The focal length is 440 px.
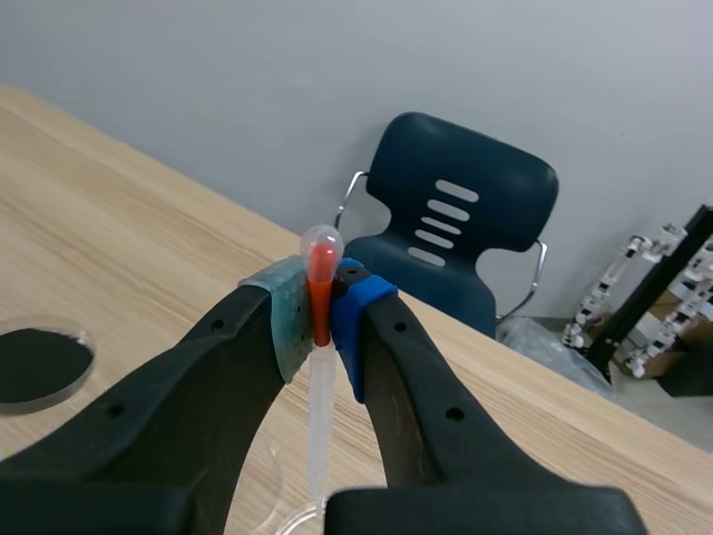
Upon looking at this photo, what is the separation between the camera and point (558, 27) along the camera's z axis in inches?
40.00

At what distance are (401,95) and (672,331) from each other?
4.304 ft

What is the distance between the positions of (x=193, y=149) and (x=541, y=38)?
34.72 inches

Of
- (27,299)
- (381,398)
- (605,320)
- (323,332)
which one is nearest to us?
(381,398)

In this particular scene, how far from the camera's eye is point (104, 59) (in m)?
0.914

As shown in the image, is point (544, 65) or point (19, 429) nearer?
point (19, 429)

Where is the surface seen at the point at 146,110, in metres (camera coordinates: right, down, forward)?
(-0.498, -0.355, 0.994)

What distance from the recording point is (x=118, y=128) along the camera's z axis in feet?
3.313

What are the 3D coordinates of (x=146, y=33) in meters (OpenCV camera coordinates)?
(-0.451, -0.481, 0.896)

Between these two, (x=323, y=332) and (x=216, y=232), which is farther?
(x=216, y=232)

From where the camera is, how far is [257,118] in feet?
3.408

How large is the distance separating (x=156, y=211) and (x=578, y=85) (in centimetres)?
107.8

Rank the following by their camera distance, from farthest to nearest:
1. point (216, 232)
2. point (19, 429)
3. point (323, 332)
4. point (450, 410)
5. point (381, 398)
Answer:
point (216, 232) → point (19, 429) → point (323, 332) → point (381, 398) → point (450, 410)

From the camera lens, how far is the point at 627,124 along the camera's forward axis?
3.997 ft

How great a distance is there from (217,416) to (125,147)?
685 millimetres

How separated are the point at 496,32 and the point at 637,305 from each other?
110.2 cm

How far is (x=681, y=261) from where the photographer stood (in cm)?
143.0

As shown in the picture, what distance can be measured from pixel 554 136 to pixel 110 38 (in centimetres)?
111.2

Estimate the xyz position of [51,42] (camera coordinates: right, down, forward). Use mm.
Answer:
(-638, -455, 881)

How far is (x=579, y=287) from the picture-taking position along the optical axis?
1666 mm

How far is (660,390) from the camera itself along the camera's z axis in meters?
1.766

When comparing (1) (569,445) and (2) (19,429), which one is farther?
(1) (569,445)

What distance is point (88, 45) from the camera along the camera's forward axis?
0.894 meters
